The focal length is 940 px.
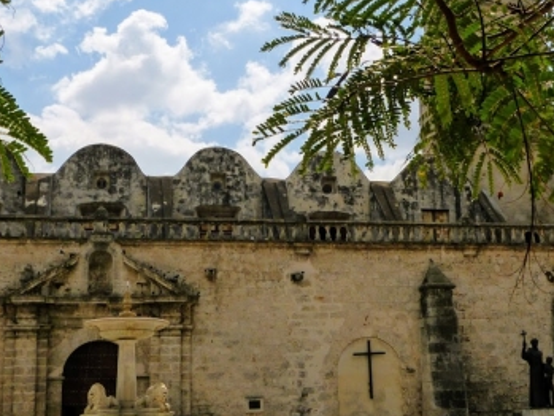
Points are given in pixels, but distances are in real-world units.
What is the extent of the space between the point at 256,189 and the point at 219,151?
1404 millimetres

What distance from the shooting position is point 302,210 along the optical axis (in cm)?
2432

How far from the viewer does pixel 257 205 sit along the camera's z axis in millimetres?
24127

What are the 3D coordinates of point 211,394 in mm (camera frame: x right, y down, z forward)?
(-1388, 3999, 20371)

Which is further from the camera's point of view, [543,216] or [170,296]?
[543,216]

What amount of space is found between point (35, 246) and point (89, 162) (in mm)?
3819

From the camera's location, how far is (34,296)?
19938 mm

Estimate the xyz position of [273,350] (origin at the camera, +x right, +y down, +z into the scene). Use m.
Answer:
(-0.06, 3.14, 20.89)

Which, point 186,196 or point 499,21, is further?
point 186,196

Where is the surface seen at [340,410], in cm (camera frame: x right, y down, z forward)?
(141, 448, 2090)

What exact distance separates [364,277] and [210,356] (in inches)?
157

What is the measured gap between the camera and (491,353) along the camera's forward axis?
2176 cm

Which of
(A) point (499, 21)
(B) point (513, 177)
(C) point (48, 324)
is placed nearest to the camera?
(A) point (499, 21)

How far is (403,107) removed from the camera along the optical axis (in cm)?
428

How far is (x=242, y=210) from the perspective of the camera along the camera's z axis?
78.6 feet

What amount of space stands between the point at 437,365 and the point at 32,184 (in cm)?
1084

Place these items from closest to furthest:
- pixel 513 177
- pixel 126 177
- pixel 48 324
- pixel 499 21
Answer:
1. pixel 499 21
2. pixel 513 177
3. pixel 48 324
4. pixel 126 177

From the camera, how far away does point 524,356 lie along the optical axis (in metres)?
20.5

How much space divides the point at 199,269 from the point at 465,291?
6.28m

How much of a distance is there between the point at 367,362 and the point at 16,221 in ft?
27.3

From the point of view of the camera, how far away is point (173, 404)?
20.0 meters

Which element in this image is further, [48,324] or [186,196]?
[186,196]

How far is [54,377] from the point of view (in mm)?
19819
